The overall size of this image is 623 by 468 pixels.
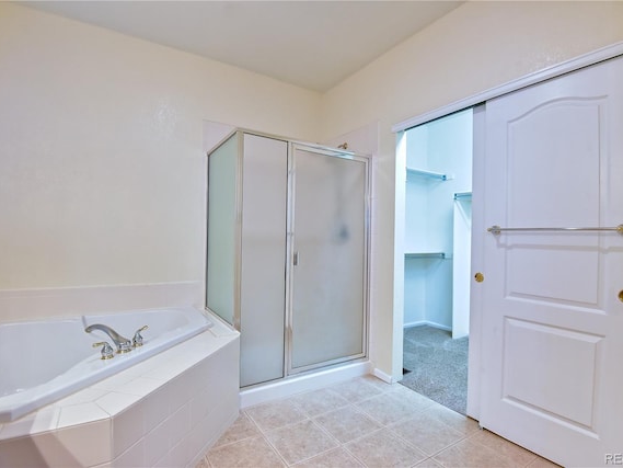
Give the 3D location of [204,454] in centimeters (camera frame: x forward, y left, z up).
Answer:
(163, 54, -113)

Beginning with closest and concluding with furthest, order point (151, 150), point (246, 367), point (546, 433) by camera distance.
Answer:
point (546, 433) → point (246, 367) → point (151, 150)

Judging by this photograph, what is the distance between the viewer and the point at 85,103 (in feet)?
7.76

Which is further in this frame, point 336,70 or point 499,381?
point 336,70

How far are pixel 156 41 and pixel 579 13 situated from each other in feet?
9.14

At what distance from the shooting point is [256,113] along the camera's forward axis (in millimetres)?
3007

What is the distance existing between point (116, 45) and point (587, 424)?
12.3 feet

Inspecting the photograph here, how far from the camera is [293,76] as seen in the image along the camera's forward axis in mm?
3022

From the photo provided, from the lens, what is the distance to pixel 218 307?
2.46m

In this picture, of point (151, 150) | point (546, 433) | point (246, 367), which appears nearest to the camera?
point (546, 433)

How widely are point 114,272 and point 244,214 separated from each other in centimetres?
115

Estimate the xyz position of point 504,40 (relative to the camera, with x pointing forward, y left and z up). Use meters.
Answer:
(1.76, -1.11, 1.12)

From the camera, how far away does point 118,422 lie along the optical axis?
1137 millimetres

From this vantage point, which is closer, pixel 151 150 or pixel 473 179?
pixel 473 179

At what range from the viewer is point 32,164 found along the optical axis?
2.23 m

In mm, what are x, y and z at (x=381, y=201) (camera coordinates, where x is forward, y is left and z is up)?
(2597, -589, 274)

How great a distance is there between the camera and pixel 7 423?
1.04 metres

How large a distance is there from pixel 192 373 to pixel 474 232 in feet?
5.81

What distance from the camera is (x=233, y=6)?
212cm

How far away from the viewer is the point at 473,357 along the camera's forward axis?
1904 mm

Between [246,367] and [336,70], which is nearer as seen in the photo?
[246,367]

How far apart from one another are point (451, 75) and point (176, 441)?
2.58 metres

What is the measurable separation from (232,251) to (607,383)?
2.13m
